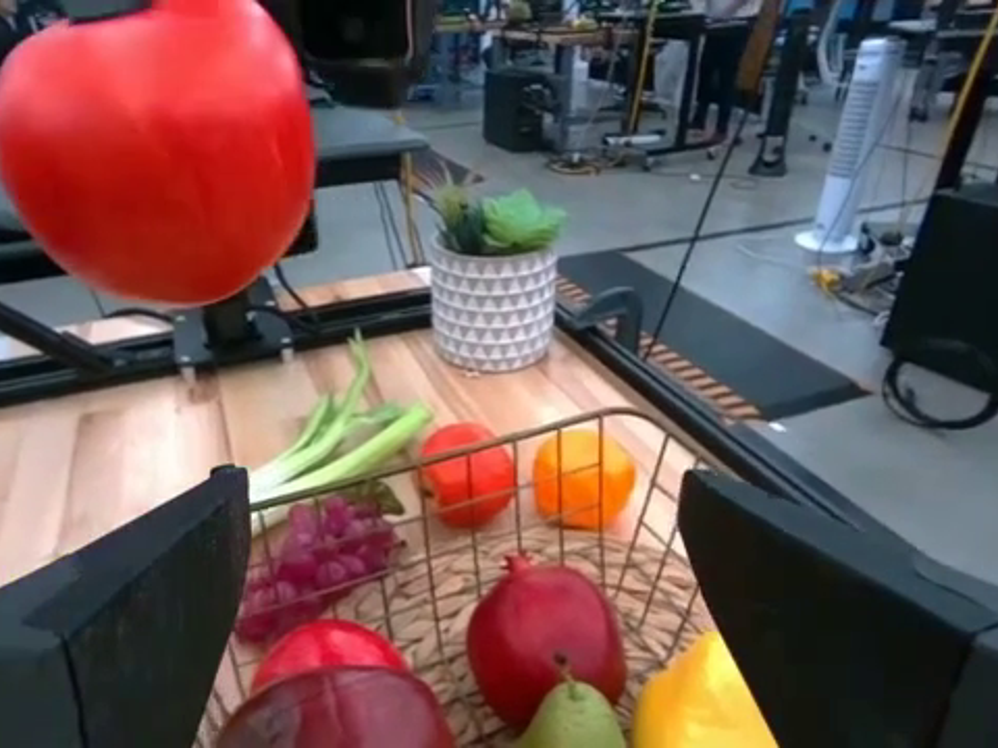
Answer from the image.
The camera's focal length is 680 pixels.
Quick one: gripper-relative move to the green pear @ [576, 709], all three components?
1) 5.4 centimetres left, 16.1 centimetres down, 10.8 centimetres forward
2) 5.4 centimetres right, 16.1 centimetres up, 10.8 centimetres forward
3) 5.4 centimetres left, 16.1 centimetres up, 10.8 centimetres forward
4) 5.4 centimetres right, 16.1 centimetres down, 10.8 centimetres forward
4
Give the along-axis distance from the fingertip plane to the red fruit @ [545, 616].
1) 117.7 centimetres
2) 32.6 centimetres
3) 17.2 centimetres
4) 62.0 centimetres
3
You're looking through the wrist camera. How would you move to aim straight at the red fruit @ [545, 616]?
1) 5.4 centimetres left, 16.8 centimetres down
2) 5.4 centimetres right, 16.8 centimetres down
3) 5.4 centimetres left, 16.8 centimetres up
4) 5.4 centimetres right, 16.8 centimetres up
2
